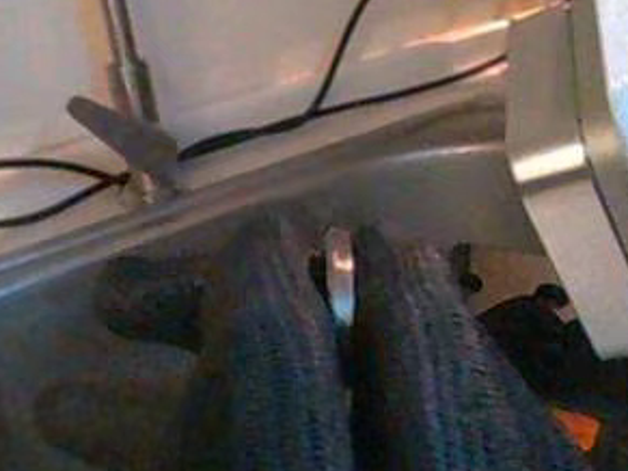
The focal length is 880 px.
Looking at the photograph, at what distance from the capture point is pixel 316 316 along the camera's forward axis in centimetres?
7.9

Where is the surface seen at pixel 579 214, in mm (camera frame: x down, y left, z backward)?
(-3, -37, -122)

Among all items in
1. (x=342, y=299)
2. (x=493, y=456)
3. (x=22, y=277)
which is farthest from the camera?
(x=22, y=277)

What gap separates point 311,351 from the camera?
0.238 feet

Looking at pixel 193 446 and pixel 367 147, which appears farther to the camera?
pixel 367 147

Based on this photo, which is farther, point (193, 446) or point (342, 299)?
point (342, 299)

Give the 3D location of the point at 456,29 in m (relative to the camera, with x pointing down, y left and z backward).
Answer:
(-0.165, -0.115, -0.701)

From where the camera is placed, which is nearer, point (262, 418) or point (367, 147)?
point (262, 418)

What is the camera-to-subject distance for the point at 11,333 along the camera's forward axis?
472 millimetres

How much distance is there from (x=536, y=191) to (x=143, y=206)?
1.455 feet

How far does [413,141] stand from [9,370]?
30.5cm

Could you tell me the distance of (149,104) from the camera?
20.86 inches

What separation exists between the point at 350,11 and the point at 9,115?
0.873ft

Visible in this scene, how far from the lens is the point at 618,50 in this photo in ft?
0.38

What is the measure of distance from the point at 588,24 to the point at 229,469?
89 millimetres

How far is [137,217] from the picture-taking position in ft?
1.74

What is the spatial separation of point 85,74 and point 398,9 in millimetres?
250

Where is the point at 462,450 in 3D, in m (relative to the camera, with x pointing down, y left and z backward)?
(0.016, -0.011, -0.064)

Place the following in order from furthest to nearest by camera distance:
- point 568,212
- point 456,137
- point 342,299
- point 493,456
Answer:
point 456,137, point 568,212, point 342,299, point 493,456

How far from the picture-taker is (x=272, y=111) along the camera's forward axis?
65.3 cm

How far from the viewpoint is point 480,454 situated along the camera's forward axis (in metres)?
0.06

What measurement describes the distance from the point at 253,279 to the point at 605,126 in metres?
0.06

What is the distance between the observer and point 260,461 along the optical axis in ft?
0.20
